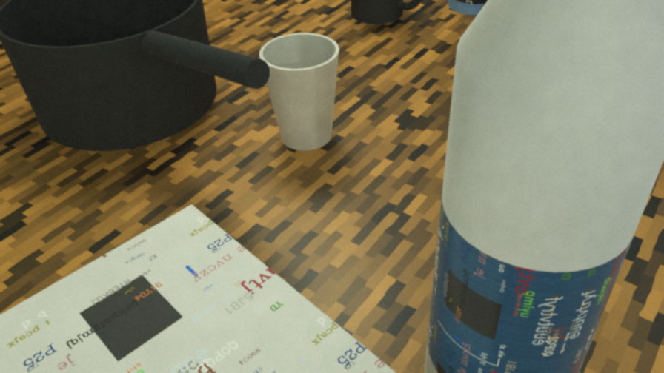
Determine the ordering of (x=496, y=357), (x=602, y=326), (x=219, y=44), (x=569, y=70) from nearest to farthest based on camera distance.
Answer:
(x=569, y=70) → (x=496, y=357) → (x=602, y=326) → (x=219, y=44)

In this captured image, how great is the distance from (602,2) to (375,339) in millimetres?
281

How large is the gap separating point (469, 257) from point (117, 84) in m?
0.405

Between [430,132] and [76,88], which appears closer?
[76,88]

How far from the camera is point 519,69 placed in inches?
8.17

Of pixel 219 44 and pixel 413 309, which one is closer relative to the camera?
pixel 413 309

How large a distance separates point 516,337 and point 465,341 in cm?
3.0

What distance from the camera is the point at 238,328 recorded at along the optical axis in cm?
35.7

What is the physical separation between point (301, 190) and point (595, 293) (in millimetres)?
311

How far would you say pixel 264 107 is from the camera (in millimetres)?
647

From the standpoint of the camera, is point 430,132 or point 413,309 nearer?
point 413,309

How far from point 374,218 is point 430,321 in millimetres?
172

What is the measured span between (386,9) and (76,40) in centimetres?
38.4

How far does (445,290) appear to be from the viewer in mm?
301

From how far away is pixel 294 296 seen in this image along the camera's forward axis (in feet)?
1.229

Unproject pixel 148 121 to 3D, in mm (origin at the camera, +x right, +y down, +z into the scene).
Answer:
(-181, -65, 588)

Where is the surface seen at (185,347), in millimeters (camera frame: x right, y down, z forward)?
(-86, 94, 349)

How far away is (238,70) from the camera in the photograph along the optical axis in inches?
16.85

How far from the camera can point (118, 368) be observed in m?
0.340

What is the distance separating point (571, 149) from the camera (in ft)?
0.689

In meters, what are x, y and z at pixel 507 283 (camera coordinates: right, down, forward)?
(0.077, 0.043, 0.262)

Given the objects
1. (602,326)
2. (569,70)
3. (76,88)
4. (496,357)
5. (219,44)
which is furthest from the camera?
(219,44)

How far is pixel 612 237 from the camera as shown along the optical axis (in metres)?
0.242
